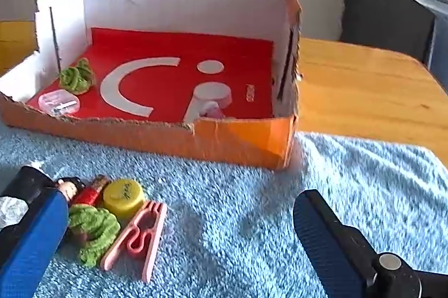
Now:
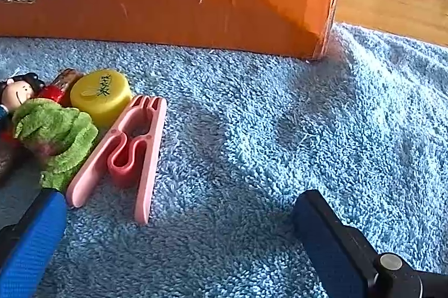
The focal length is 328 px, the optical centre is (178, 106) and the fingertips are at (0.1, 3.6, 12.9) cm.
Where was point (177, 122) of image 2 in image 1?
[174, 218]
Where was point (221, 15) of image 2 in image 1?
[208, 142]
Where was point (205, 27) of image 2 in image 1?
[198, 148]
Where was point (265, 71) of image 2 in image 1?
[239, 180]
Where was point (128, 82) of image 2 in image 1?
[142, 187]
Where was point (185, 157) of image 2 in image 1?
[177, 241]
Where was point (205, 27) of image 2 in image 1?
[198, 149]
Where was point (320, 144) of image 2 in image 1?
[267, 236]
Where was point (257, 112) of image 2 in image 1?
[228, 213]
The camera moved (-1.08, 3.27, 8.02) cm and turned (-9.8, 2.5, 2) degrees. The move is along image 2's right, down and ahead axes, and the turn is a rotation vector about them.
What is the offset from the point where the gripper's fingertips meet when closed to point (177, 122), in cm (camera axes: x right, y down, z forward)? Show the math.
Same point in image 1: (174, 218)
Lens distortion: too large to triangulate
Estimated depth ≈ 15.2 cm
Right of the camera = (x − centre x) × depth / focal length = (177 − 178) × 15.2 / 328 = 0.0 cm
Down from the camera = (y − centre y) × depth / focal length = (122 − 106) × 15.2 / 328 = 0.7 cm
From the fingertips = (right, down, depth) − fingertips = (0.0, 0.7, 15.2) − (0.1, 3.6, 12.9) = (-0.1, -2.9, 2.3) cm
Would closing now pinch that exact spot? no
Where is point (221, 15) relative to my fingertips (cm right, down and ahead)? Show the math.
Same point in image 1: (208, 142)
Lens distortion: small
Without the rotation = (208, 142) rotated by (9.8, -2.5, -2) degrees = (194, 85)
Shift in y = 85 − 15 = 70 px
Pixels from centre = 85 − 106 = -21 px
Depth = (focal length × move down − pixels from centre × move ahead) / shift = (328 × 3.27 − (-21) × 8.02) / 70 = (1072.56 − (-168.42)) / 70 = 1240.98 / 70 = 17.7 cm
Right of the camera ≈ 2.4 cm
Down from the camera ≈ -5.1 cm
From the fingertips = (right, down, depth) − fingertips = (2.4, -5.1, 17.7) − (0.1, 3.6, 12.9) = (2.3, -8.7, 4.8) cm
Would closing now pinch that exact spot? no
